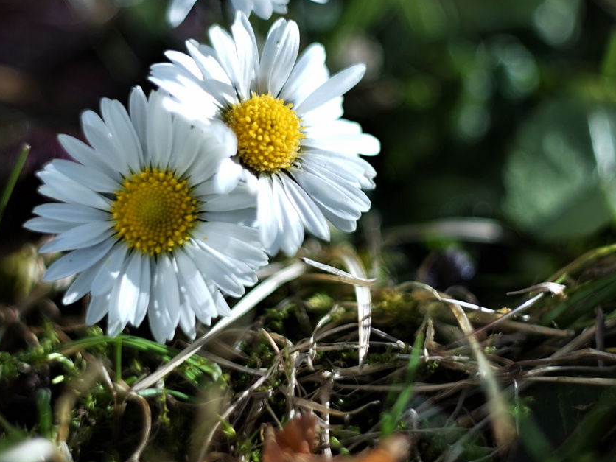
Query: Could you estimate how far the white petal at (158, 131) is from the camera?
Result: Around 0.097 m.
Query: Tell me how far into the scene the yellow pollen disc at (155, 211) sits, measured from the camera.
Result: Around 0.097 m.
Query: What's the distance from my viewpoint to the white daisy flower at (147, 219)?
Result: Around 0.097 m.
